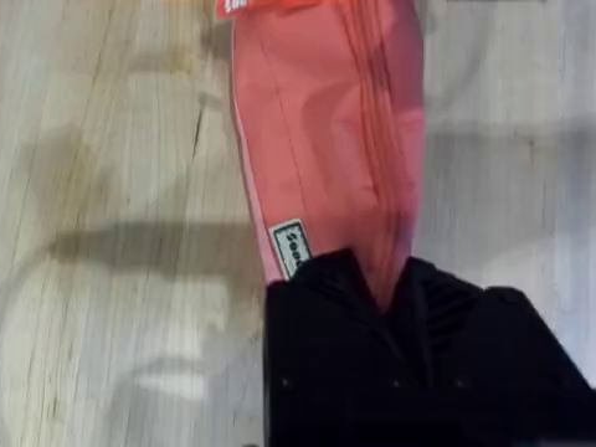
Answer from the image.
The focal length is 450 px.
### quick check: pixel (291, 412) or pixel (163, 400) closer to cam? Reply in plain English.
Between pixel (291, 412) and pixel (163, 400), the lens is nearest to pixel (291, 412).

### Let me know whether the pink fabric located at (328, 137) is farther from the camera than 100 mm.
Yes.

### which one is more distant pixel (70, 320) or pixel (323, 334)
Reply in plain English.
Between pixel (70, 320) and pixel (323, 334), the one lying at greater depth is pixel (70, 320).

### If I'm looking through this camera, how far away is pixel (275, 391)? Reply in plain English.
In camera coordinates, pixel (275, 391) has a depth of 124 mm.

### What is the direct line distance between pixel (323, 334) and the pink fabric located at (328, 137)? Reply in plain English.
A string stretched from pixel (323, 334) to the pink fabric located at (328, 137) would measure 91 mm.

